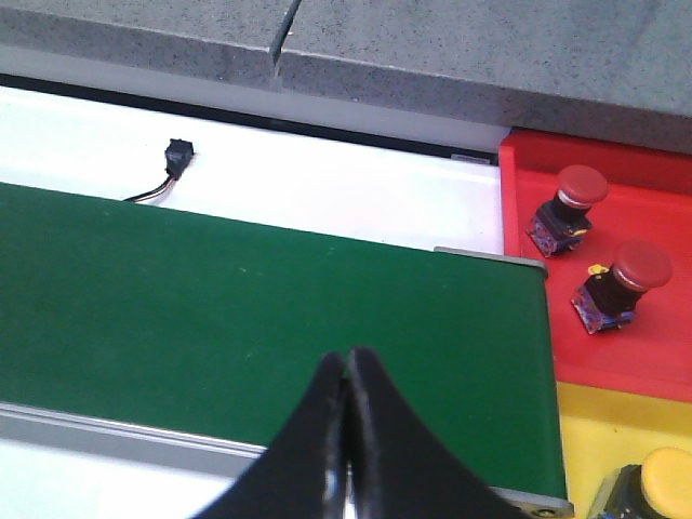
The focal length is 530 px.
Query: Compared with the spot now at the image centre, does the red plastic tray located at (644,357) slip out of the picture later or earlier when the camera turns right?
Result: later
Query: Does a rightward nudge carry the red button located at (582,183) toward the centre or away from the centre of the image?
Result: away from the centre
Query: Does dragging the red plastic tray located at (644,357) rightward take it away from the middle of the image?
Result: yes
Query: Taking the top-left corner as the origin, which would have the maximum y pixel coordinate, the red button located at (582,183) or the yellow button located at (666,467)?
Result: the yellow button
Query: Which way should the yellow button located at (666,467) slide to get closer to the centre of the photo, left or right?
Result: left
